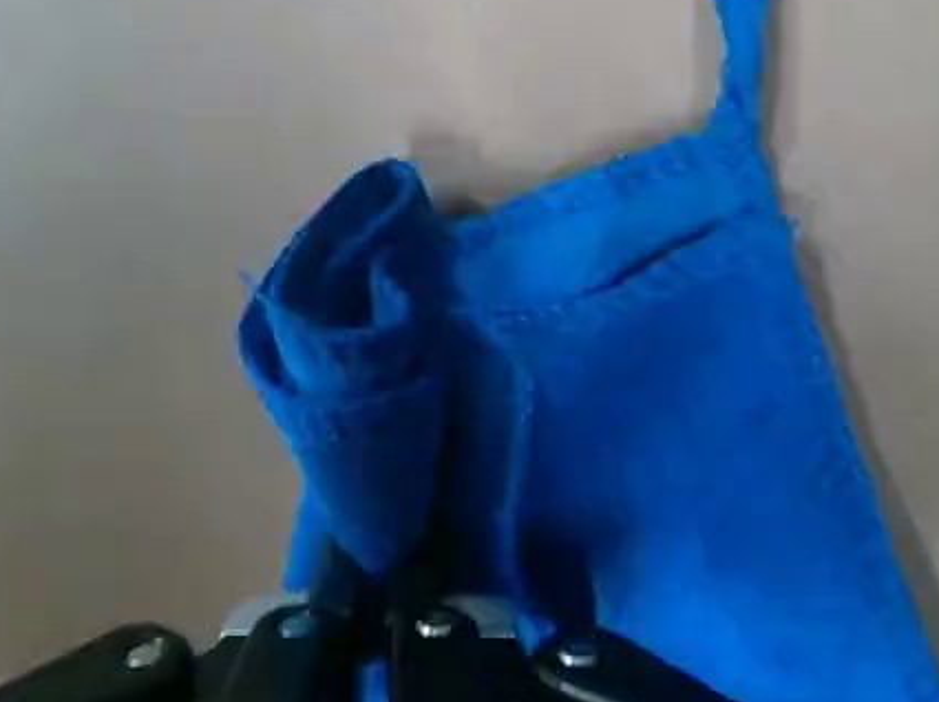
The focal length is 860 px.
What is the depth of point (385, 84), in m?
0.167
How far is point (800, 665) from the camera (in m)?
0.140
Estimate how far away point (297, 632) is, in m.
0.109
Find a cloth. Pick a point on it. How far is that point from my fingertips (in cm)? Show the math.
Where the fingertips would meet: pixel (389, 552), depth ≈ 15.6 cm
Cloth: pixel (573, 383), depth ≈ 14.8 cm
Ahead = object depth - fingertip depth = 14.8 - 15.6 = -0.8 cm
Right of the fingertips ≈ 3.2 cm
Down from the fingertips ≈ -3.2 cm
Straight-line distance = √(ahead² + right² + down²) = √((-0.8)² + 3.2² + (-3.2)²) = 4.6 cm
